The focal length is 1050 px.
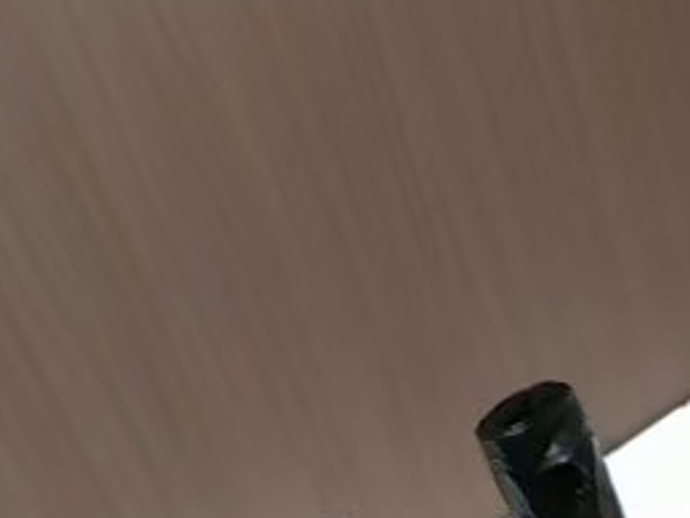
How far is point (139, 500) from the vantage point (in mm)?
547

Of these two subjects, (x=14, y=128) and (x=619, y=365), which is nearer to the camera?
(x=14, y=128)

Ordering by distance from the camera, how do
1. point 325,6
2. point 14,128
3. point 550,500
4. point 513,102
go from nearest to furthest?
1. point 550,500
2. point 14,128
3. point 325,6
4. point 513,102

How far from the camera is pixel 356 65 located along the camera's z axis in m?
0.561

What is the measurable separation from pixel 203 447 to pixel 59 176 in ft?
0.519

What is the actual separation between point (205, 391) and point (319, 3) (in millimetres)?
210

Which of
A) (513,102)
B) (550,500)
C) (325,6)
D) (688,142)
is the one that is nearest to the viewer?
(550,500)

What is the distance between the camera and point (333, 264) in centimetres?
57.2

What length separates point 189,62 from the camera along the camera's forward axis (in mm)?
525

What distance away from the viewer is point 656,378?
2.222 feet

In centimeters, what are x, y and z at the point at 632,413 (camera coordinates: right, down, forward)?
(18.9, 10.1, 67.3)

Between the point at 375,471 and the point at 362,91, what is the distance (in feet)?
0.704

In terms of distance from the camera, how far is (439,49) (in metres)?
0.579

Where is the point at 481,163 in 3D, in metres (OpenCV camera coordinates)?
(0.080, -0.055, 0.600)

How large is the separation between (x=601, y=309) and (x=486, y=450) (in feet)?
0.875

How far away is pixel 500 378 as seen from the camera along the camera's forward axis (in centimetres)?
62.7

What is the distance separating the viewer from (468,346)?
24.19 inches

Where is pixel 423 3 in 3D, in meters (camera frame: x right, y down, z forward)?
(0.044, -0.140, 0.571)

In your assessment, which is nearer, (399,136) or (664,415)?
(399,136)

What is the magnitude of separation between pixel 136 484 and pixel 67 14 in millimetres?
235

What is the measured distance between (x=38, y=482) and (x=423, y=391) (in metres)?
0.213

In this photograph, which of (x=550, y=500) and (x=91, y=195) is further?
(x=91, y=195)

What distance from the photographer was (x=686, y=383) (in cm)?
68.9
